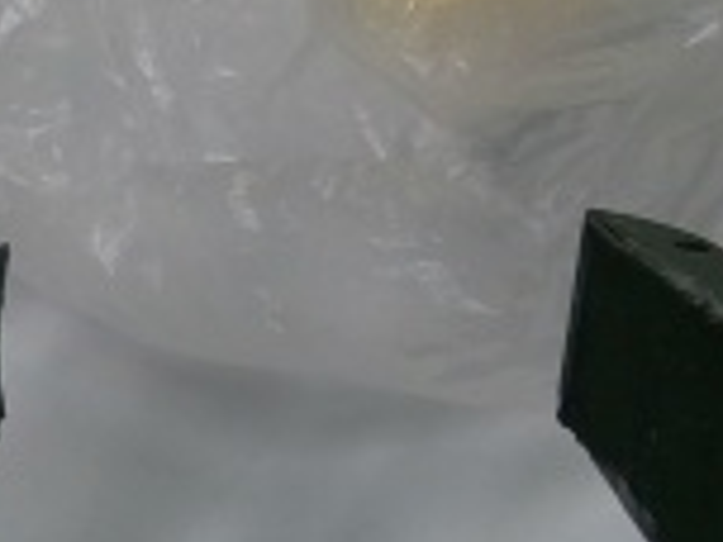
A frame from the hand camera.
> Where along the depth axis is point (116, 278), counting from the camera, in m?
0.227 m
> depth of point (202, 335)
Measure in m.
0.222 m
> Camera-to-point (16, 496) range, in m?
0.192 m
> How far do you reckon point (116, 278) is from point (140, 520), in m?
0.058 m
